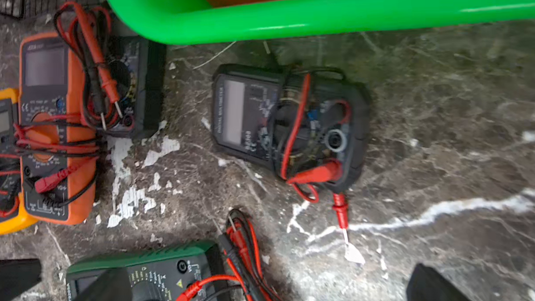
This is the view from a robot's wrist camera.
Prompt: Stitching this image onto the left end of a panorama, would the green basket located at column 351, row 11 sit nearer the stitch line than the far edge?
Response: yes

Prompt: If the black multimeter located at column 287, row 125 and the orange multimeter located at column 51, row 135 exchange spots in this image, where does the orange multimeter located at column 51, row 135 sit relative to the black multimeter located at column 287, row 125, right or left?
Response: right

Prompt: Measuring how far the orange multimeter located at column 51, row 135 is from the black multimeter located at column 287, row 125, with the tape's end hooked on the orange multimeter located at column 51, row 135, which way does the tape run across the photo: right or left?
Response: right

